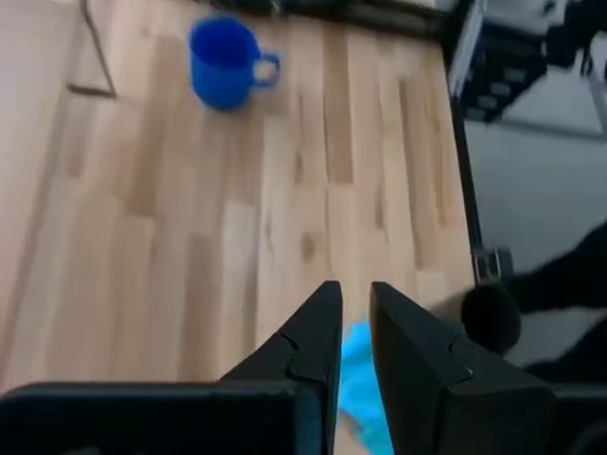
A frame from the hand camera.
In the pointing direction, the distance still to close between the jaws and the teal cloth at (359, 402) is 29.2 cm.
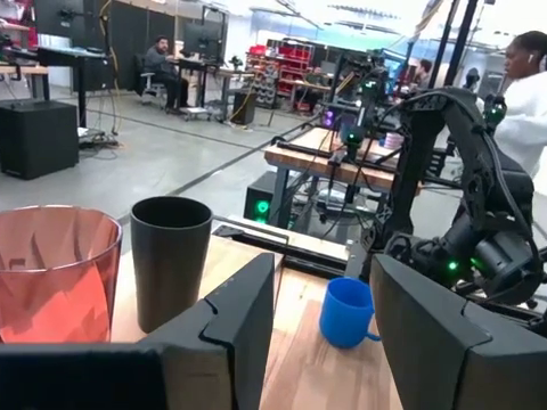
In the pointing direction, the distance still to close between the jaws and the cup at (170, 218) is 27.0 cm.
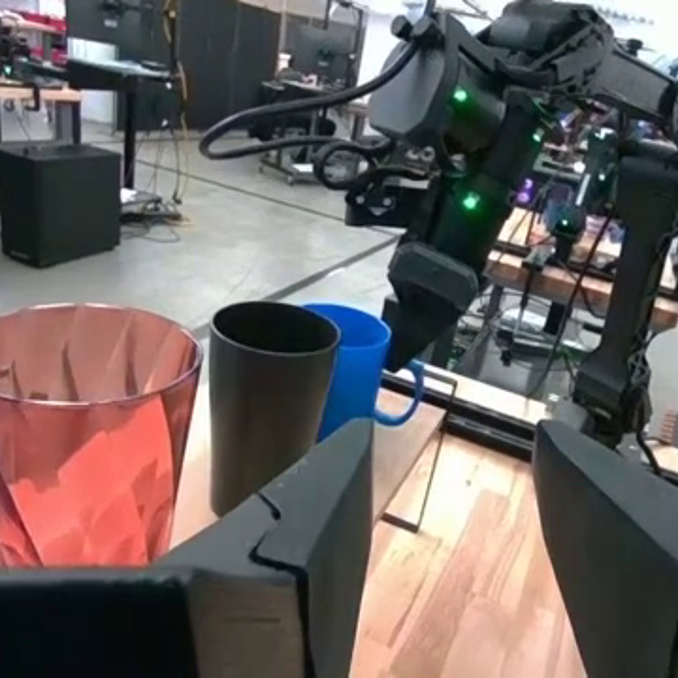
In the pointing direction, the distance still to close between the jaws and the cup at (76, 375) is 16.1 cm.
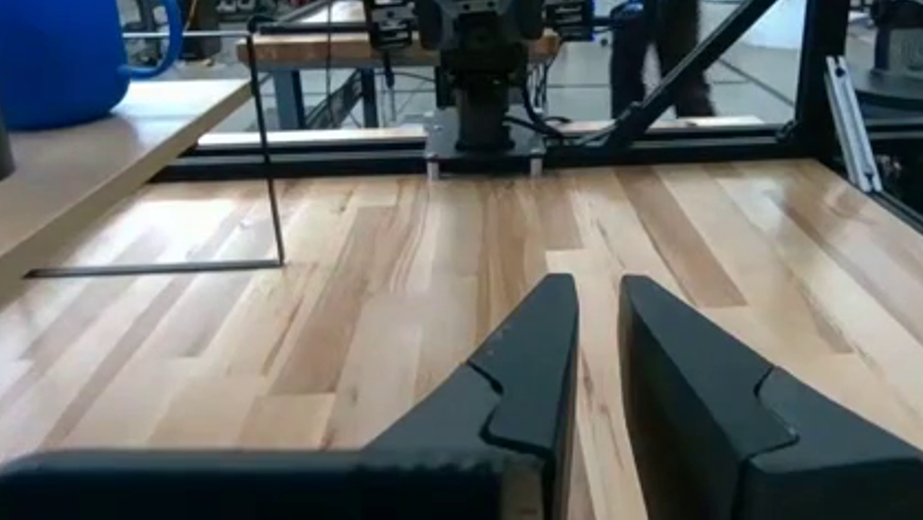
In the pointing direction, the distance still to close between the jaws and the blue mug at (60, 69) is 28.2 cm.
